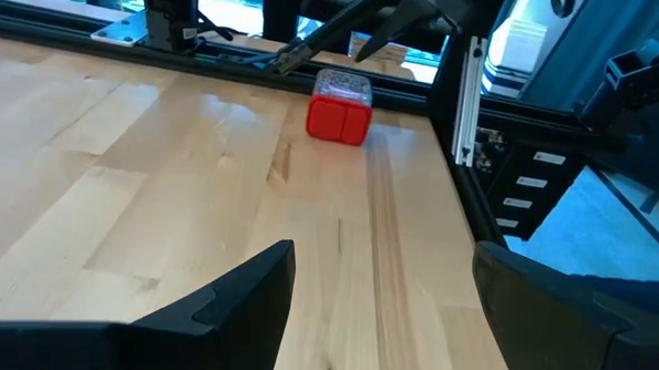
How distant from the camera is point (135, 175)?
0.985ft

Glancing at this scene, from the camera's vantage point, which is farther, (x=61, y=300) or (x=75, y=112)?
(x=75, y=112)

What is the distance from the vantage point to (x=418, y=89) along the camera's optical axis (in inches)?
20.74

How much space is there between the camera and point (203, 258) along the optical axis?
248 mm

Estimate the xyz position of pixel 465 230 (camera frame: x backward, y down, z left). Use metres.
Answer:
(-0.319, 0.042, -0.123)

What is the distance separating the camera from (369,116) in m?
0.376

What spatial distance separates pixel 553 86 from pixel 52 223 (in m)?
2.963

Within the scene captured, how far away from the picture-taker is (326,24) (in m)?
0.427

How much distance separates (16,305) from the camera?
20.4 centimetres

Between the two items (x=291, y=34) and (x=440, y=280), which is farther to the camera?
(x=291, y=34)

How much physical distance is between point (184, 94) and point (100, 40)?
134 millimetres

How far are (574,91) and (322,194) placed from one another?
2.693 meters

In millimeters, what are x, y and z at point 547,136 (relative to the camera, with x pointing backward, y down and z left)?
(-488, -67, -303)

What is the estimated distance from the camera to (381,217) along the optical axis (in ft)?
1.023

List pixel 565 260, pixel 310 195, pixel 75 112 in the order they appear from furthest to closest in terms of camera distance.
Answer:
pixel 565 260 → pixel 75 112 → pixel 310 195

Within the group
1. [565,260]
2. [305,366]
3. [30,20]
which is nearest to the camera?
[305,366]

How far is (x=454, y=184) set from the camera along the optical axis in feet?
1.243

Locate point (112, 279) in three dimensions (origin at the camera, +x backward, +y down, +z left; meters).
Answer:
(-0.225, 0.059, 0.135)

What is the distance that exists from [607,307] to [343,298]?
19.2 centimetres

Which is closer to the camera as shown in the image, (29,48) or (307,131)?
(307,131)

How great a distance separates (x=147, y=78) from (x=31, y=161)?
0.175 meters

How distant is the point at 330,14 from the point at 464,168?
47.5 centimetres

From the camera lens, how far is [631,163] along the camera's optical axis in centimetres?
218.8
